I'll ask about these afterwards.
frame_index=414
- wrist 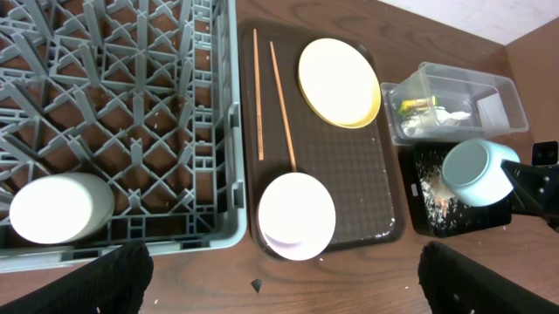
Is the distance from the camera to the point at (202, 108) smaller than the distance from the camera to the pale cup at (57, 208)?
no
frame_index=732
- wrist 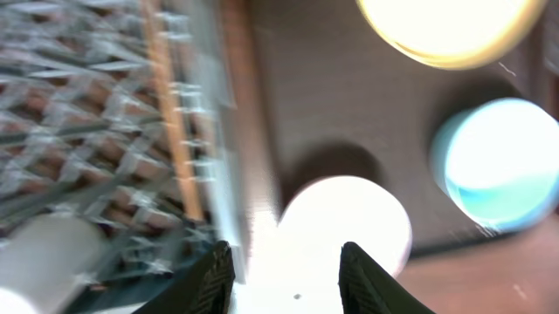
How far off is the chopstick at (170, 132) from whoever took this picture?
26.7 cm from the camera.
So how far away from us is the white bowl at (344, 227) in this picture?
Roughly 29.5 cm.
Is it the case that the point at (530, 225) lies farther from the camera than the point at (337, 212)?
yes
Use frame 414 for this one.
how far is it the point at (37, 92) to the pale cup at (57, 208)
The distance is about 18.5 cm.
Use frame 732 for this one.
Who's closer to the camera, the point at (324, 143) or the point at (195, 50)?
The point at (195, 50) is nearer.
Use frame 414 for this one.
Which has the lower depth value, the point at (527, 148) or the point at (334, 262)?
The point at (334, 262) is closer to the camera.
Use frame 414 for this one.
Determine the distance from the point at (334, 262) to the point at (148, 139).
Just about 33.5 cm.
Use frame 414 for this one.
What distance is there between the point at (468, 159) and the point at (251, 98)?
About 36.8 cm, straight-line.
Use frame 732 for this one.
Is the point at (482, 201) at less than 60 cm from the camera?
yes
